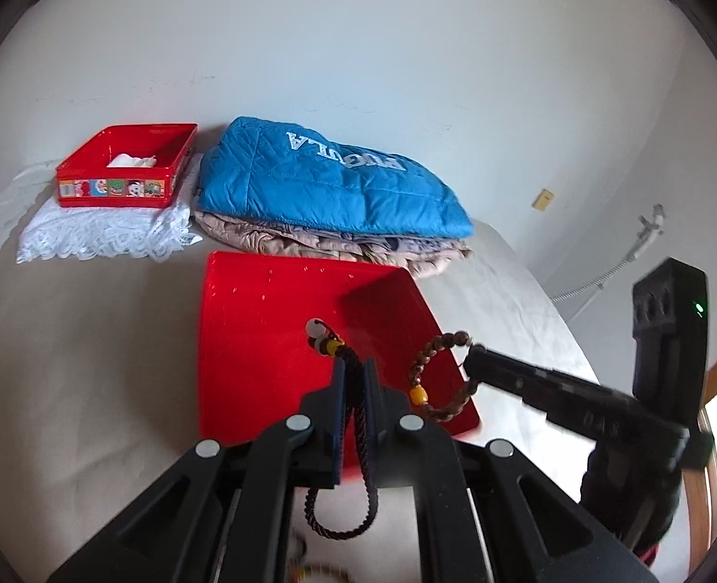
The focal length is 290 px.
How far are the point at (521, 439) and the point at (325, 300) from each other in metres? Roughly is fine. Number only. Answer: 0.35
How much is the distance from the point at (370, 178) to the point at (224, 151) in metres? Roughly is fine. Number only. Answer: 0.23
Which one is more distant from the lens: the point at (584, 262) or the point at (297, 168)? Answer: point at (584, 262)
Is the point at (380, 532) nearer to the camera than the point at (325, 300), or the other way round? Answer: point at (380, 532)
What's the depth to the point at (224, 151) in metres? Roughly is fine. Number only. Answer: 0.36
